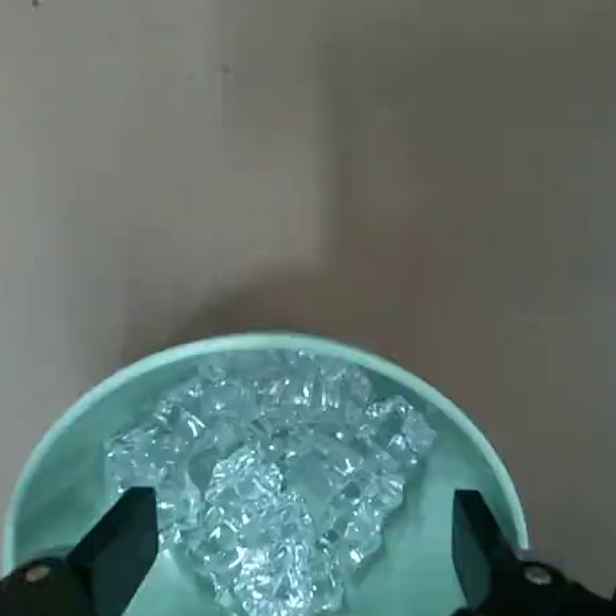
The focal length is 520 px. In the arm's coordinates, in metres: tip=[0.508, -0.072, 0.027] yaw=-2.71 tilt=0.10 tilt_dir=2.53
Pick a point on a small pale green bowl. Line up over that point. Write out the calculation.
Small pale green bowl: pixel (53, 443)
Where the gripper would land: (308, 478)
Gap right in the picture ≈ -0.060 m
Gap up in the picture ≈ 0.031 m
Picture right, in the arm's axes = (cos(yaw), sin(yaw)) = (cos(-2.71), sin(-2.71)) = (-0.908, -0.418)
Picture up, in the arm's axes = (-sin(yaw), cos(yaw)) = (0.418, -0.908)
Move = gap right * picture right + gap up * picture up = -0.060 * (-0.908, -0.418) + 0.031 * (0.418, -0.908) = (0.067, -0.003) m
Goal = tip + move = (0.508, -0.072) + (0.067, -0.003) = (0.575, -0.075) m
Distance to move = sqrt(0.067^2 + (-0.003)^2) = 0.067 m
Lined up before the move (within 0.02 m)? 0.067 >= 0.02, so no
